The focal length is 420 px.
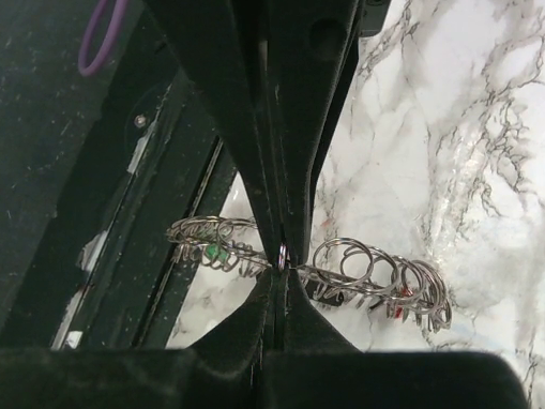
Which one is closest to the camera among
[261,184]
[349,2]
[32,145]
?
[349,2]

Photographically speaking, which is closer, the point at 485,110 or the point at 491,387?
the point at 491,387

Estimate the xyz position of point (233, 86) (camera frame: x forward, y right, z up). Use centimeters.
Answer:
(9.8, -0.9, 2.7)

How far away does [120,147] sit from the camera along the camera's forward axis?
15.87 inches

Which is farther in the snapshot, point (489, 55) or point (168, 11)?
point (489, 55)

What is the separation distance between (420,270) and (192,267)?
19.0 centimetres

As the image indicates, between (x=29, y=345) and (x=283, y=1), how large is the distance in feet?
1.32

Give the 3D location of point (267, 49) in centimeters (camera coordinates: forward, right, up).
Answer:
(9.2, -0.1, 3.3)

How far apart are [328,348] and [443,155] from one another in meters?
0.30

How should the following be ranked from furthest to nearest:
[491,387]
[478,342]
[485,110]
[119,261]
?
[119,261]
[485,110]
[478,342]
[491,387]

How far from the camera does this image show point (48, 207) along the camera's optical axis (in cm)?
40.7

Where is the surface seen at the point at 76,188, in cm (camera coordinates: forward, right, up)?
(40.4, -18.3, 1.4)

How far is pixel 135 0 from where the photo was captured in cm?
43.8

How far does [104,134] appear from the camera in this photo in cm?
41.1

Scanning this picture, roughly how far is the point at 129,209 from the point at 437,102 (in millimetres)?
286

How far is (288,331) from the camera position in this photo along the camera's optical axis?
3.51 inches

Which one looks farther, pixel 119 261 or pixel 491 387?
pixel 119 261

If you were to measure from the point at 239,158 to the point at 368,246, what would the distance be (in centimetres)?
23.7

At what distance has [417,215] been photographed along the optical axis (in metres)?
0.33

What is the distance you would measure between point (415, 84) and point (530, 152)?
0.356ft

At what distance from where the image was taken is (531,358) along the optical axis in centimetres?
29.0

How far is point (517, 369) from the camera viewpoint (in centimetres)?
29.0

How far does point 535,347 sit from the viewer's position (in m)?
0.29
